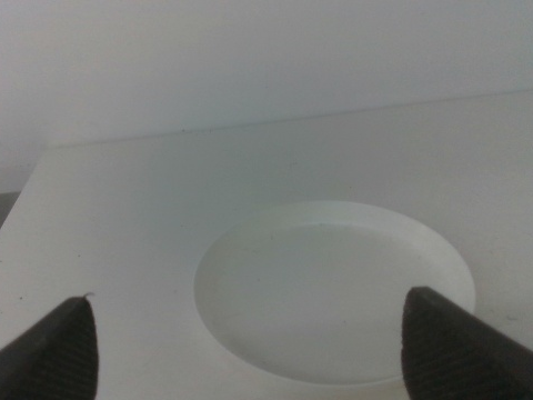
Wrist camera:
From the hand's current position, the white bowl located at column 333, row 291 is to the right.
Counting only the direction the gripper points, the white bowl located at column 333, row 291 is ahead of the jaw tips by 7.8 inches.
